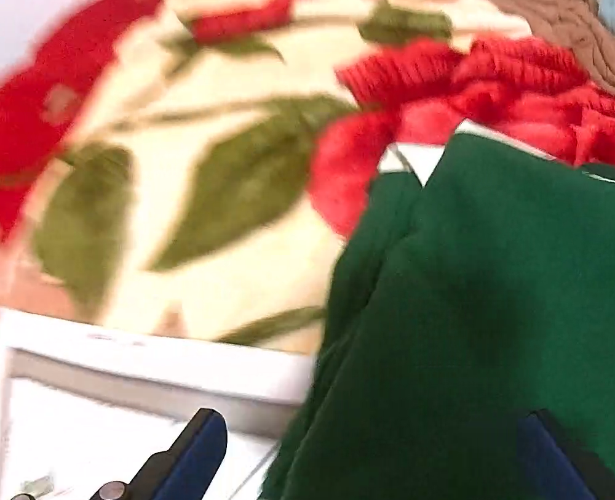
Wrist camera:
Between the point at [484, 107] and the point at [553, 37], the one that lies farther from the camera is the point at [553, 37].
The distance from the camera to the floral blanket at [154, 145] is 34 cm.
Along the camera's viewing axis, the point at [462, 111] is 31 cm out.
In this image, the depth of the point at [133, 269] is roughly 27 cm.
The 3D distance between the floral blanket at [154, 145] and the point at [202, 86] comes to 9 cm.
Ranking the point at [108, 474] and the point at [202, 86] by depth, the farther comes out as the point at [202, 86].
